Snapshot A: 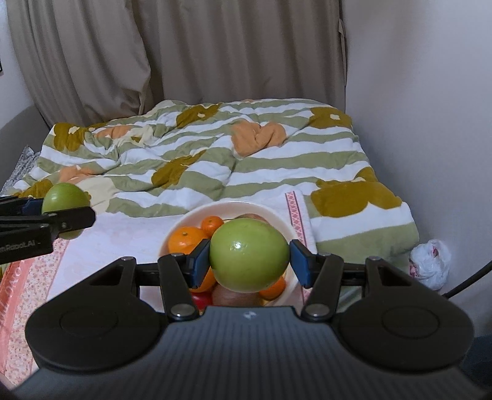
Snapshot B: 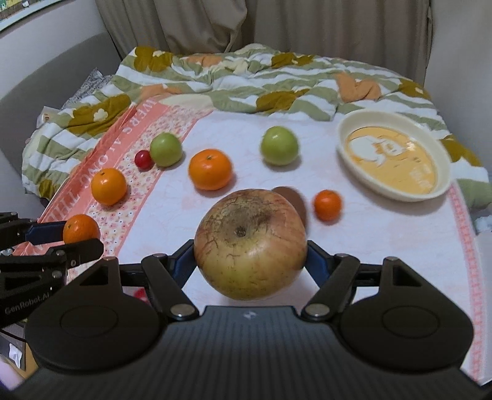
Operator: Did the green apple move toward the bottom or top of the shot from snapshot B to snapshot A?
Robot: bottom
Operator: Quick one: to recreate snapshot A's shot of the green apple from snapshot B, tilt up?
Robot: yes
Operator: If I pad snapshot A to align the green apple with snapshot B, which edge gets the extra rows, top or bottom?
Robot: bottom
